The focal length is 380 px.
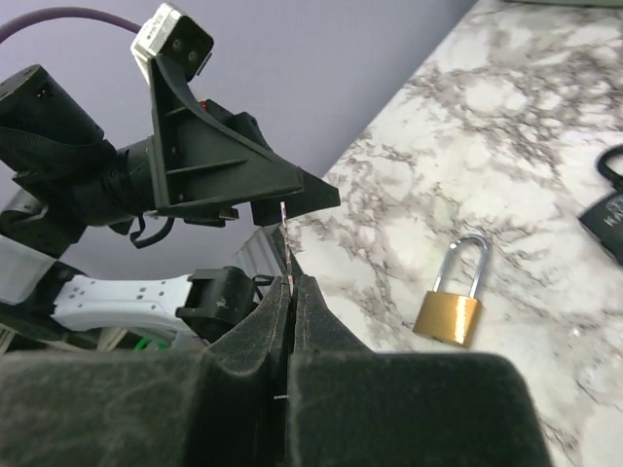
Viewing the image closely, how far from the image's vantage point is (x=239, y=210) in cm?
74.5

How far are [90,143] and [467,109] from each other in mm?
450

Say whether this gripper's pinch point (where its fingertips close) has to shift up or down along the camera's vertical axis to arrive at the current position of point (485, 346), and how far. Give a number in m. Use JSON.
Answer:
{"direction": "down", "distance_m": 0.077}

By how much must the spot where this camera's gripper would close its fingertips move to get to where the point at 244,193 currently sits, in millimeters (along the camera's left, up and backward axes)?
(35, 45, -75)

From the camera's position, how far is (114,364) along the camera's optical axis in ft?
0.109

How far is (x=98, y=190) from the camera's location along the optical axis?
0.950ft

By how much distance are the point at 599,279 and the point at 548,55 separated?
1.005ft

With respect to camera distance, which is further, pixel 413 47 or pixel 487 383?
pixel 413 47

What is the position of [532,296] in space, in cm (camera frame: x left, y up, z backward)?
(-18.6, -5.1, -32.2)

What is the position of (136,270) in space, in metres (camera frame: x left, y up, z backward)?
(0.341, -0.067, -0.728)

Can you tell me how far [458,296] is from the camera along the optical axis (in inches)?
13.98

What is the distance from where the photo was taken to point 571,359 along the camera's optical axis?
27.9 cm

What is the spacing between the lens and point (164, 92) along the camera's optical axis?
0.236 meters

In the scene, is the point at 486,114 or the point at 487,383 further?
the point at 486,114

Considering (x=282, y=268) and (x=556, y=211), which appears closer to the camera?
(x=556, y=211)

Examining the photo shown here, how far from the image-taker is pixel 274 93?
658 mm

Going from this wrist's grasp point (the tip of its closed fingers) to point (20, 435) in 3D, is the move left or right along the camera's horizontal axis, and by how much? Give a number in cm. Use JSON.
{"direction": "left", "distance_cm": 1.7}

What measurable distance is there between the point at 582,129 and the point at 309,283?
0.377 meters

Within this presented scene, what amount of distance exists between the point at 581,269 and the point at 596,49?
269mm

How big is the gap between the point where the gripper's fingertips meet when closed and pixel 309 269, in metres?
0.429

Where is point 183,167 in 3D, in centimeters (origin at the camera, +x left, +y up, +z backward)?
(8.1, 4.2, -23.6)

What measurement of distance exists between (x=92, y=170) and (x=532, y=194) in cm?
39.4

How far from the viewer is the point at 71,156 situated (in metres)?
0.270

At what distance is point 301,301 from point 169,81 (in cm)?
18.1

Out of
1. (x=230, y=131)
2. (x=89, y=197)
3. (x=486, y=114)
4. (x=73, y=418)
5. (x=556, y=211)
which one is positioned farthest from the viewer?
(x=486, y=114)

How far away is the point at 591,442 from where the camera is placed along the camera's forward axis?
0.812 feet

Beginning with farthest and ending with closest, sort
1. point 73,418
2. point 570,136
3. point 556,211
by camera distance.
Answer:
point 570,136 → point 556,211 → point 73,418
